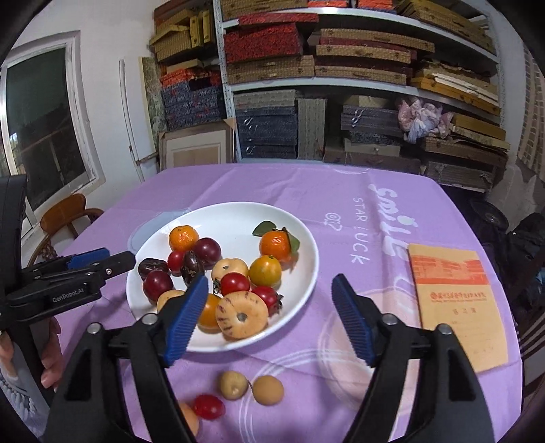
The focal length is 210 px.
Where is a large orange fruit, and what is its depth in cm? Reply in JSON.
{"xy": [275, 243], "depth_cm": 24.2}
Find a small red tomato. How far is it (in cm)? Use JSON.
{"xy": [233, 282], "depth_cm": 19.5}
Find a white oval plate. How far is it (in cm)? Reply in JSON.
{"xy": [230, 223], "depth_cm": 34.5}
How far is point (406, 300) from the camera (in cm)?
20.1
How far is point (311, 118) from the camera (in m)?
1.12
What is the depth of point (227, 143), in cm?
122.8
